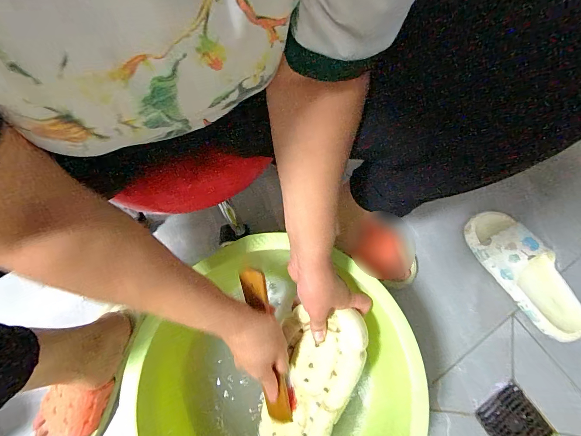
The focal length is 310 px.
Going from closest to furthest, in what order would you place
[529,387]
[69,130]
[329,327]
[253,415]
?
[69,130]
[329,327]
[253,415]
[529,387]

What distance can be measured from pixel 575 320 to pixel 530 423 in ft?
0.659

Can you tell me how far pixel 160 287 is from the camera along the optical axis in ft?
0.953

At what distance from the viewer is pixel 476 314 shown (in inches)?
23.27

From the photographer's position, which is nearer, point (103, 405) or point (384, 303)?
point (384, 303)

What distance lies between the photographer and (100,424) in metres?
0.503

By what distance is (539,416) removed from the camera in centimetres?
53.3

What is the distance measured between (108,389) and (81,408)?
4.0 cm

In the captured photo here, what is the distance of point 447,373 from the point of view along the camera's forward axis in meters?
0.553

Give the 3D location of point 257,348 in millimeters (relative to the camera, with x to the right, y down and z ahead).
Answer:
(-39, 158, 373)

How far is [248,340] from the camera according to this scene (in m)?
0.367

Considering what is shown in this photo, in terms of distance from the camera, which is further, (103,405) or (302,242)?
(103,405)

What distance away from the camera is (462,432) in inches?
20.42

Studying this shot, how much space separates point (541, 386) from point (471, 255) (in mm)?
253

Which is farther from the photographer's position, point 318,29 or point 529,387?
point 529,387

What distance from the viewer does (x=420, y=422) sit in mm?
366

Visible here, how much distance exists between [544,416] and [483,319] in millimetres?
179

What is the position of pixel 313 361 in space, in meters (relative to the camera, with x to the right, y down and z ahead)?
(0.032, 0.199, 0.427)

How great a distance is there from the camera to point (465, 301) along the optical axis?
0.598 meters

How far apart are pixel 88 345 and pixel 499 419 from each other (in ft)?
2.279

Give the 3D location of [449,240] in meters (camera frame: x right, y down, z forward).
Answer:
(0.328, 0.048, 0.637)

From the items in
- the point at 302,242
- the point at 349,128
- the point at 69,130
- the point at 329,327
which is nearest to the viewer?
the point at 69,130

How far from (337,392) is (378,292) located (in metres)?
0.146
